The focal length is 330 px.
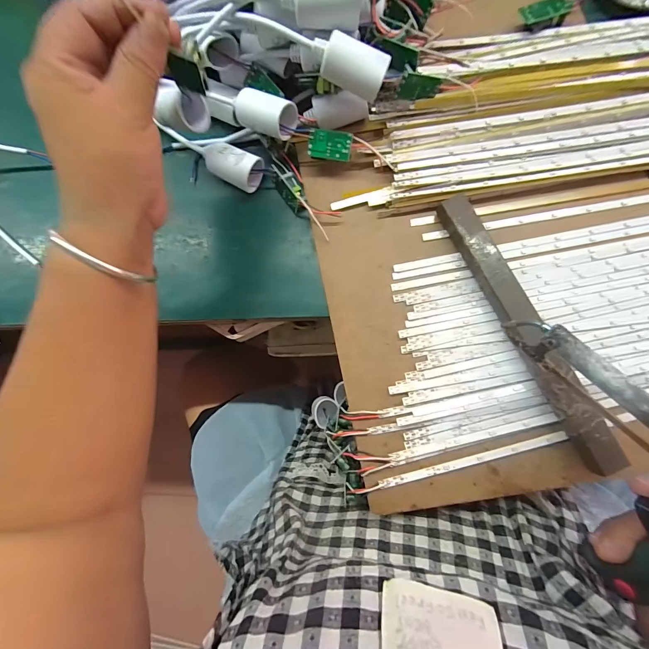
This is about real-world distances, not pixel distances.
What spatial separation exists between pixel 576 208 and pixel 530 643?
282 mm

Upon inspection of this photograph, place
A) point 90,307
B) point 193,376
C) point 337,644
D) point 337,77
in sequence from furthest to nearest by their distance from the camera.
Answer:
point 193,376 → point 337,77 → point 90,307 → point 337,644

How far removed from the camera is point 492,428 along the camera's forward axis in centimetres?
24.4

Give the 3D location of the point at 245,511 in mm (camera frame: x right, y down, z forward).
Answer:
(-91, 216, 381)

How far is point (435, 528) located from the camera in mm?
260

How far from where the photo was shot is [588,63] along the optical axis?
0.265 m

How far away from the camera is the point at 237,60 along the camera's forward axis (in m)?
0.270

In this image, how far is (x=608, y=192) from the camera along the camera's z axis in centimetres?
25.7

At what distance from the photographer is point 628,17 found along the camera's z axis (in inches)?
10.42

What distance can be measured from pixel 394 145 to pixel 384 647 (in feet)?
1.053

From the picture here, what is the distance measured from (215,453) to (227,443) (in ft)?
0.073

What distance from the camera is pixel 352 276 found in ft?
0.891

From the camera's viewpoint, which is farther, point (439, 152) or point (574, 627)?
point (439, 152)

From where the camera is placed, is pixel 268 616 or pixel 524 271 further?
pixel 524 271

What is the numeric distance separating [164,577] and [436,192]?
0.673m

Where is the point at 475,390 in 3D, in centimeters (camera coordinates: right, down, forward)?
(11.5, 5.0, 24.9)

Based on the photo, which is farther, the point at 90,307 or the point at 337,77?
the point at 337,77

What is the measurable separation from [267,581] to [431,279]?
23.2cm

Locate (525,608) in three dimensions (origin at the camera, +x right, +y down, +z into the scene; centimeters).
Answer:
(10.3, 14.5, 16.8)

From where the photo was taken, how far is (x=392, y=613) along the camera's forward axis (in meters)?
0.163

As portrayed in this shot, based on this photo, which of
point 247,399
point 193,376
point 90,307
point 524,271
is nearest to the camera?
point 90,307

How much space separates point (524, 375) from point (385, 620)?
0.180 metres

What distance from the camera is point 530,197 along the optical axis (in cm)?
26.1
